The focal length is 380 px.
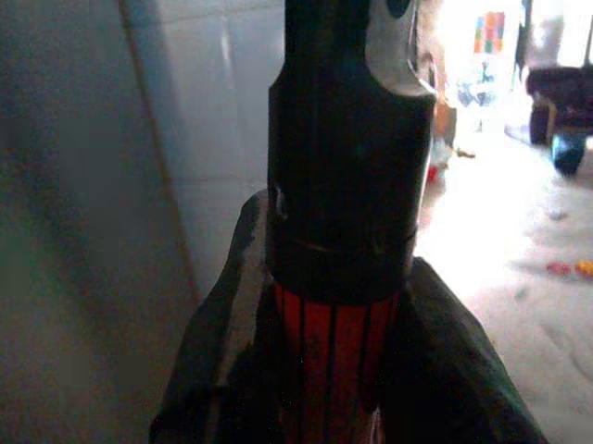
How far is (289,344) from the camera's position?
64 millimetres

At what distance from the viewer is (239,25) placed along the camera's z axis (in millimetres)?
480

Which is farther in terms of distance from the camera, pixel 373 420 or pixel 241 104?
pixel 241 104

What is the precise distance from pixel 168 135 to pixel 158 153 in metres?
0.031

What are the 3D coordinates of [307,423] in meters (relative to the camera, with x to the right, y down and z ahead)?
(0.001, 0.038, 0.071)

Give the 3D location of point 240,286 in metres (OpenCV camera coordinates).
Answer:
(-0.010, 0.011, 0.064)

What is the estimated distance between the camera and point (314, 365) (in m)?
0.064

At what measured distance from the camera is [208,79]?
519 mm

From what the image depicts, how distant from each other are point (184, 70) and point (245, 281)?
0.532m

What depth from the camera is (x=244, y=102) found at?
51.5cm

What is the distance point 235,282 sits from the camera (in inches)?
2.55

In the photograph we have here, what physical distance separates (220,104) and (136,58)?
13.1cm

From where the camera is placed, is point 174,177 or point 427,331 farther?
point 174,177

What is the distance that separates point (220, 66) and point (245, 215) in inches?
18.94

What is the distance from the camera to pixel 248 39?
1.583 feet

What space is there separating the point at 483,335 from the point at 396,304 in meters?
0.015

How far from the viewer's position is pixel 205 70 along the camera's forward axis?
20.31 inches

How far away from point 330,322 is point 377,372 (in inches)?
0.59

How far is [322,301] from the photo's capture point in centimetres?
5.8

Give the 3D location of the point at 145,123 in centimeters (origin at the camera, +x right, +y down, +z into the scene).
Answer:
(-21.5, -13.9, 52.7)
